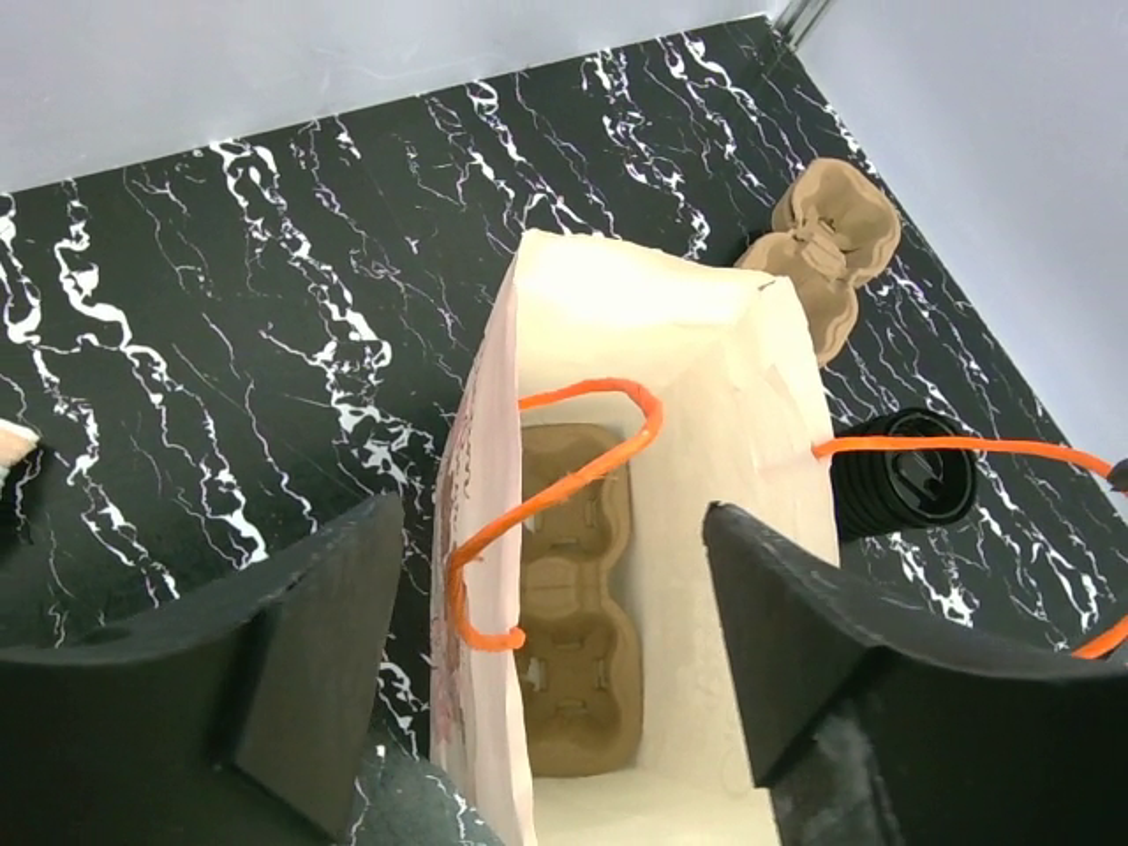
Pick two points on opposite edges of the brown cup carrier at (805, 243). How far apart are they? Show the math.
Real span ≈ 9.4 cm
Edges: (772, 221), (862, 282)
Span in the image = sqrt((862 - 772)^2 + (282 - 221)^2) = 109 px
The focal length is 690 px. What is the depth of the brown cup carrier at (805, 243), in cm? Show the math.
Distance from the camera = focal length * real span / span in the image = 690 * 9.4 / 109 = 59.5 cm
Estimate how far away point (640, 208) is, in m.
0.62
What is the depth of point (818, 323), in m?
0.58
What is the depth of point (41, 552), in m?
0.40
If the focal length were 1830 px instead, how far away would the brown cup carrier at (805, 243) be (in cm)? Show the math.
Distance from the camera = focal length * real span / span in the image = 1830 * 9.4 / 109 = 157.8 cm
